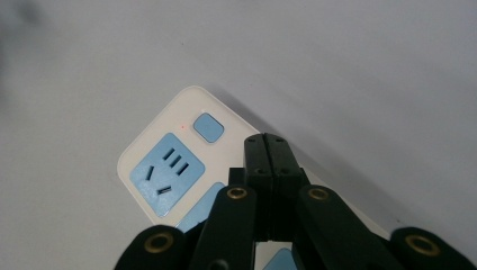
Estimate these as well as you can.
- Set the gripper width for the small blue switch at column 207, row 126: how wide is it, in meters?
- 0.011 meters.
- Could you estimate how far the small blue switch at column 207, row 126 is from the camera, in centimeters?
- 13.2 centimeters.
